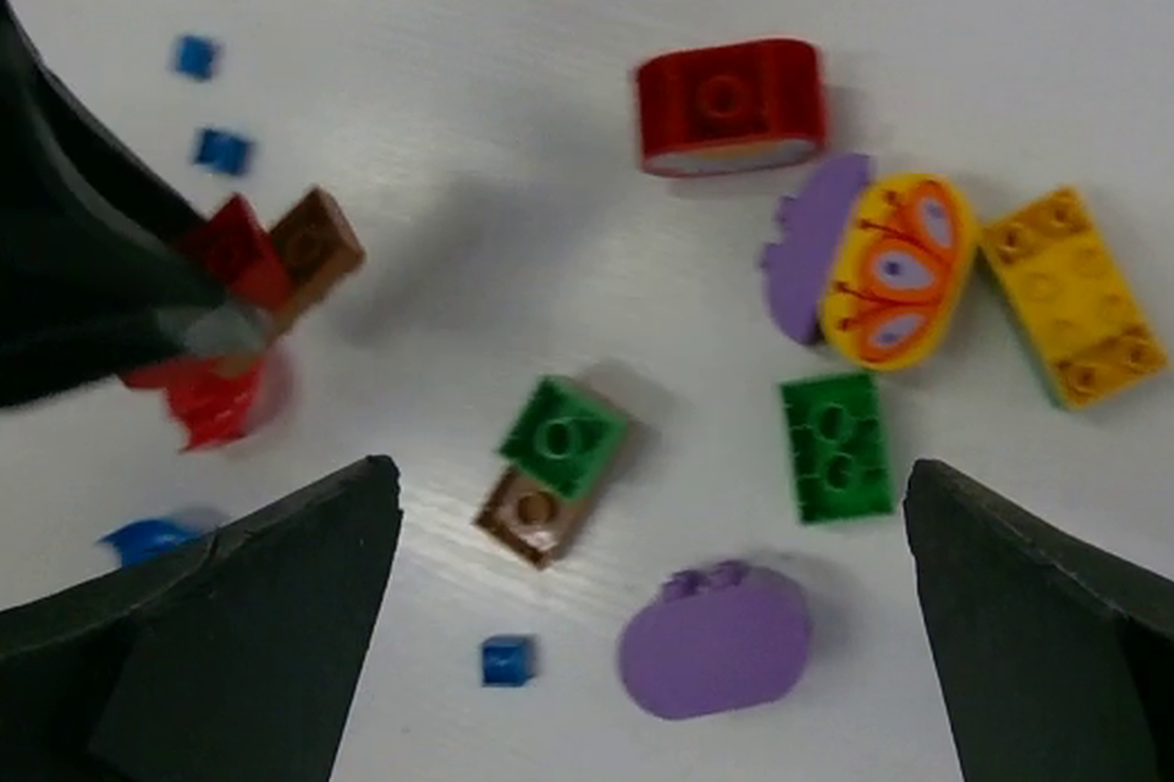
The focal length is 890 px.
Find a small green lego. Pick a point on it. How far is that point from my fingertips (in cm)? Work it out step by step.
Where the fingertips would meet: pixel (648, 477), depth ~ 14.9 cm
Small green lego: pixel (834, 427), depth ~ 29.1 cm
Forward = object depth - fingertip depth = 29.1 - 14.9 = 14.2 cm
Right of the fingertips ~ 5.6 cm
Down from the fingertips ~ 0.1 cm
Straight-line distance = sqrt(forward**2 + right**2 + down**2) = sqrt(14.2**2 + 5.6**2 + 0.1**2) = 15.3 cm
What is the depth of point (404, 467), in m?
0.338
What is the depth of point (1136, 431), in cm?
29.1
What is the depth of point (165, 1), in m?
0.362
